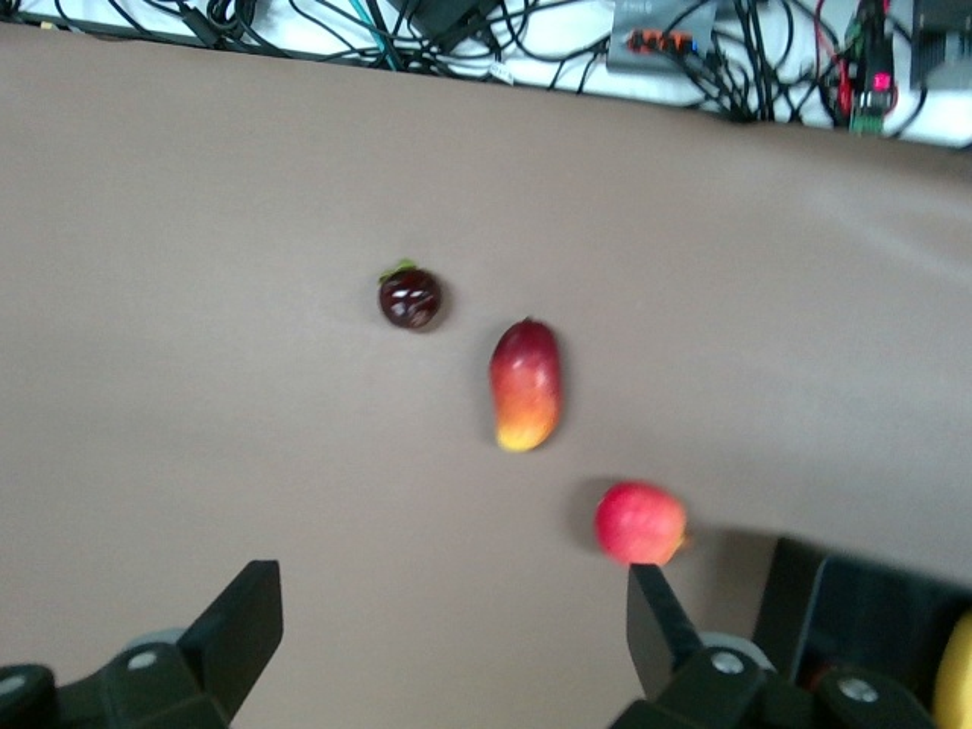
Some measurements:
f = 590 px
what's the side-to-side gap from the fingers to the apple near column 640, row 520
13.8 cm right.
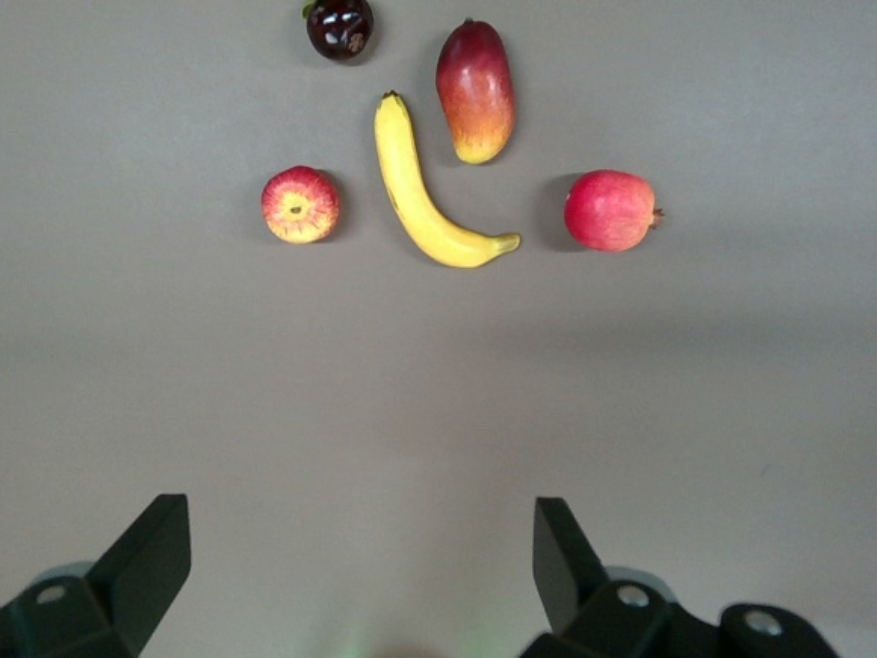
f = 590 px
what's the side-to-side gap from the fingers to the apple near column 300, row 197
8.0 cm left.
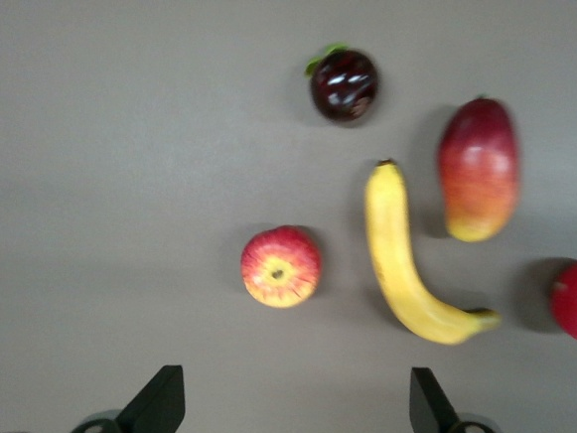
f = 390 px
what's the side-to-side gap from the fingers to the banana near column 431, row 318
11.2 cm right.
